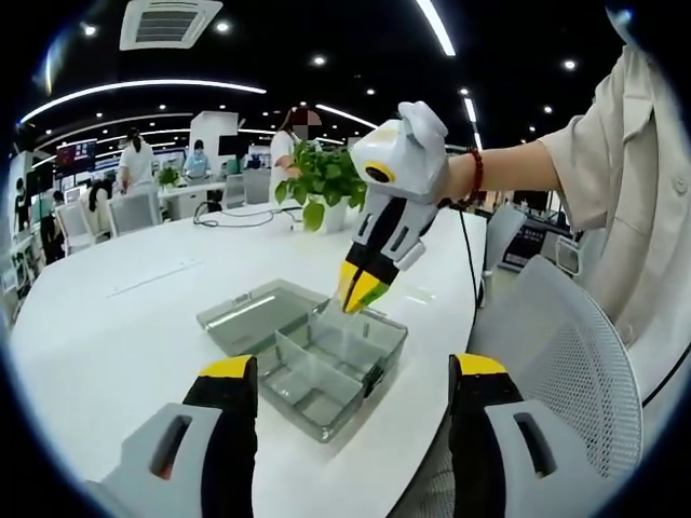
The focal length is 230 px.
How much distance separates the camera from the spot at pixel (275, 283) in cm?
36.2 centimeters
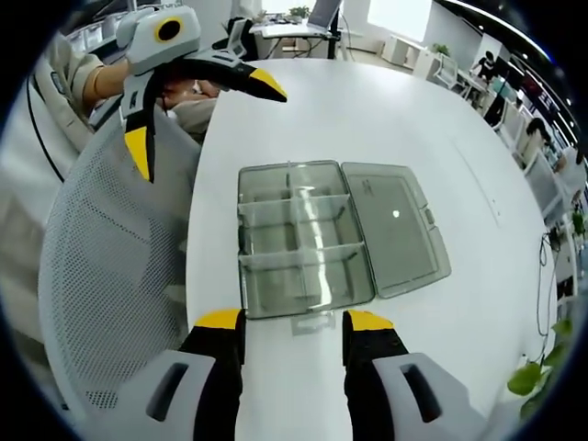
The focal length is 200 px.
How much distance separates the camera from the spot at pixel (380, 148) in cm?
29.8 centimeters
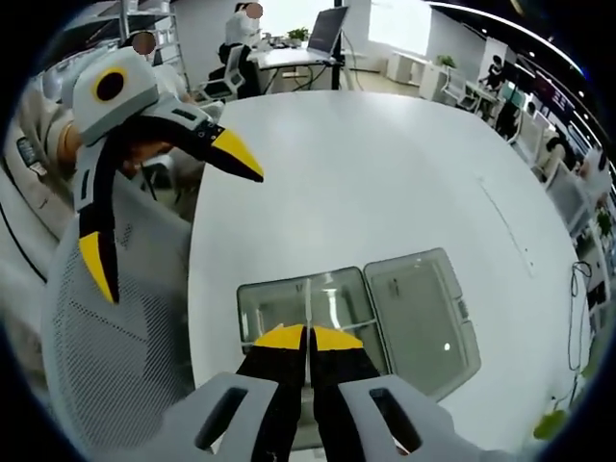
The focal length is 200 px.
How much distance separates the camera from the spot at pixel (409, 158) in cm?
35.1 centimeters
